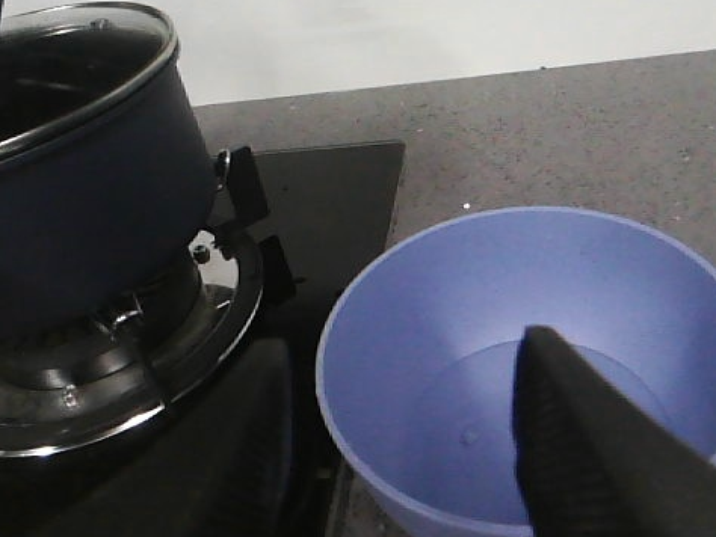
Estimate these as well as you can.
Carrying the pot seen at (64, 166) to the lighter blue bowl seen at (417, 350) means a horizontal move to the right in the frame.
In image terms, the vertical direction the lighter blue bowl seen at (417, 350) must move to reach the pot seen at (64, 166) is up.
